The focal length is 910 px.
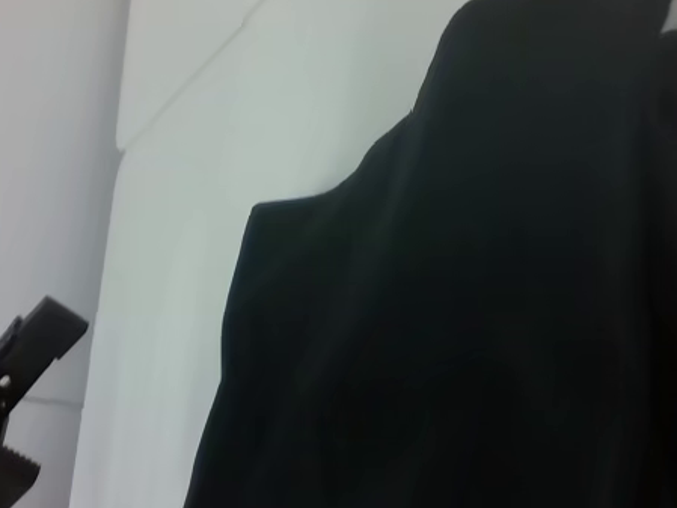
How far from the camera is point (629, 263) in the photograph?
0.21 meters

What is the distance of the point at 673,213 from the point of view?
21.1cm

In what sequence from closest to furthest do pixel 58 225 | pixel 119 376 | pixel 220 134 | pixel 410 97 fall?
pixel 410 97, pixel 220 134, pixel 119 376, pixel 58 225

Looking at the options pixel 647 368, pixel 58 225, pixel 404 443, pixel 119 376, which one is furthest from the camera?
pixel 58 225

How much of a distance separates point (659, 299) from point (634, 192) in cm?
2.5

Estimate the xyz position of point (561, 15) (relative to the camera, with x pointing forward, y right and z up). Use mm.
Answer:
(243, 57, 61)

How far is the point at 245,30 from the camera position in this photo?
22.65 inches

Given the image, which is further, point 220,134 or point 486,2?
point 220,134

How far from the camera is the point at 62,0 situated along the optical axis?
0.85 metres

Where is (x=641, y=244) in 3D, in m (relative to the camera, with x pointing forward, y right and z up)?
(0.210, 0.068, 0.002)

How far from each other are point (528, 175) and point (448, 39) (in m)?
0.06

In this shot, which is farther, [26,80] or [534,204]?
[26,80]

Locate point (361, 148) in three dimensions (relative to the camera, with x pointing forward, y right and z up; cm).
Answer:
(41.0, 1.0, 4.7)

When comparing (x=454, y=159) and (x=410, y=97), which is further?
(x=410, y=97)

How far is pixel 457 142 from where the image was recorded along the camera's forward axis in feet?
0.82

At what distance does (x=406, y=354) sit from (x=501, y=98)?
0.239ft

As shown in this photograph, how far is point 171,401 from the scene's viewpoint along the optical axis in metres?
0.56

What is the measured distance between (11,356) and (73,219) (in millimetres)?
479

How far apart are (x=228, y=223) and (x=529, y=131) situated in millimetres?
319

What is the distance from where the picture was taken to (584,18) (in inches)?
9.39

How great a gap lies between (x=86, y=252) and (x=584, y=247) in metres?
0.68

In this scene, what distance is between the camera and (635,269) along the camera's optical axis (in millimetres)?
209

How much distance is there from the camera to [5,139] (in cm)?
80.5
